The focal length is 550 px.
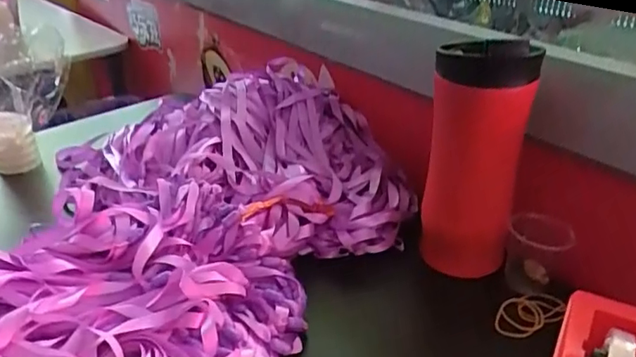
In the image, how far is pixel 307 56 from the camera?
72.0 cm

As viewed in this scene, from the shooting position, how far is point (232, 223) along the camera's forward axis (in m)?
0.454

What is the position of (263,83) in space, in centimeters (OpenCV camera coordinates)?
(-6.4, -11.2, 64.8)

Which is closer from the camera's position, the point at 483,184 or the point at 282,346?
the point at 282,346

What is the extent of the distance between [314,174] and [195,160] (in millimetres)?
116

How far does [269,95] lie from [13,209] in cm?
35.5

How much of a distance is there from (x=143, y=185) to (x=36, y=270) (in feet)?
0.495

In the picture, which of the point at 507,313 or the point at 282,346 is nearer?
the point at 282,346

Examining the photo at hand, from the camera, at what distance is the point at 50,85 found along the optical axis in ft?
2.114

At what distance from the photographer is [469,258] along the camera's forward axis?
0.468m

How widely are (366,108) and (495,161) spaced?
0.938 ft

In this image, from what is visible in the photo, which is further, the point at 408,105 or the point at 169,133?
the point at 408,105

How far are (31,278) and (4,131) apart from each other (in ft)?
1.017

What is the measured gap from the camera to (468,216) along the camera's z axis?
1.483 feet

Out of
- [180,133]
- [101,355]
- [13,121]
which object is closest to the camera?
[101,355]

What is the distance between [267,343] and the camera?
1.253 ft

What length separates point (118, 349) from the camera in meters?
0.365

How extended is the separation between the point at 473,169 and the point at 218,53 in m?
0.645

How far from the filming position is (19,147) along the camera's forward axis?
26.03 inches

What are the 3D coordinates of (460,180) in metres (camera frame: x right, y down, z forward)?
(0.112, 0.001, 0.435)

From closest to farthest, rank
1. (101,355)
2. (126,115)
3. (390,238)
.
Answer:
1. (101,355)
2. (390,238)
3. (126,115)

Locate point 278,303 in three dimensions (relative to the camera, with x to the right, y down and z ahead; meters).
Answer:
(-0.029, 0.093, 0.412)

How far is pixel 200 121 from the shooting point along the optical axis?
1.885 feet
